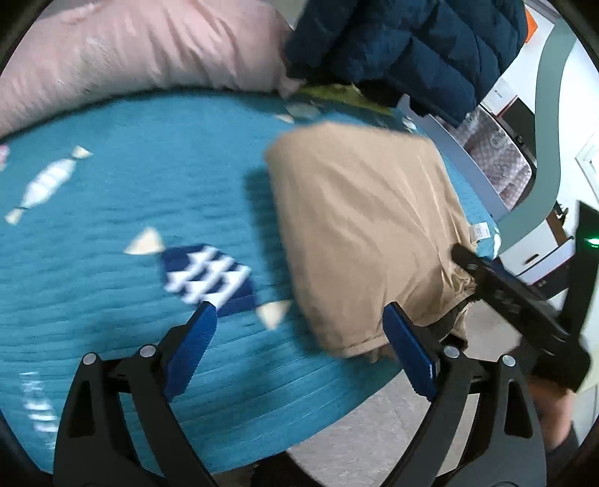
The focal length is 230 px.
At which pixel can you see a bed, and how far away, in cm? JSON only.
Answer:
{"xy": [112, 194], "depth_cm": 19.7}

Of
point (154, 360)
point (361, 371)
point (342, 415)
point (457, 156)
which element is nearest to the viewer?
point (154, 360)

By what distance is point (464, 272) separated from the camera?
0.227 meters

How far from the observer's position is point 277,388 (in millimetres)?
170

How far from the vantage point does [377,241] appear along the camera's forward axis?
18.8 centimetres

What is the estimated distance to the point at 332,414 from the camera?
0.171 m

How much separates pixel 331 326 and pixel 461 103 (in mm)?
643

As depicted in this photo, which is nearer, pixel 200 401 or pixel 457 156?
pixel 200 401

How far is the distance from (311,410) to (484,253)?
54.3 cm

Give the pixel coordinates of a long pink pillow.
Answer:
(142, 48)

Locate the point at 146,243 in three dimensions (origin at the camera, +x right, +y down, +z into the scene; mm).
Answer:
(-155, 2, 192)

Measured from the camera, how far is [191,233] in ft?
0.713

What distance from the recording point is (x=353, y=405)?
18.2 cm

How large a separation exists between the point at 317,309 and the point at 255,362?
0.073 metres

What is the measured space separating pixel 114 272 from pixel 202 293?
9.4 cm

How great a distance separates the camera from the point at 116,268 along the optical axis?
6.52 inches

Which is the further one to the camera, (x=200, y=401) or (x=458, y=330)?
(x=458, y=330)

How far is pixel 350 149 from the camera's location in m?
0.217

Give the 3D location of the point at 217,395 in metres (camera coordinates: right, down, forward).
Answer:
(-0.069, 0.127, 0.149)
